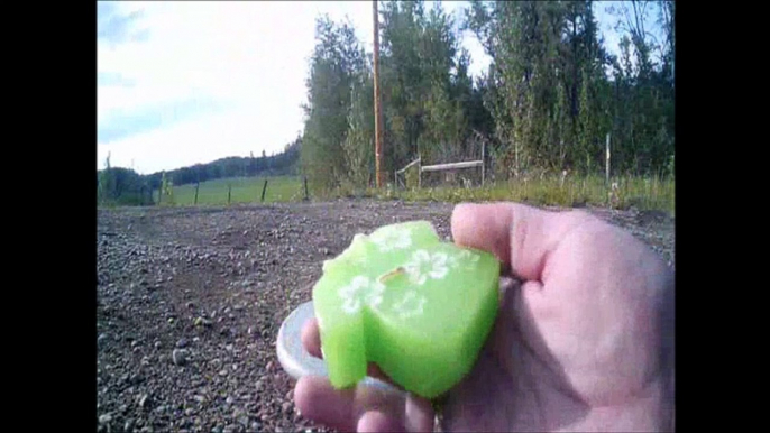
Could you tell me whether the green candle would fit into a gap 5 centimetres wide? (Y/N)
N

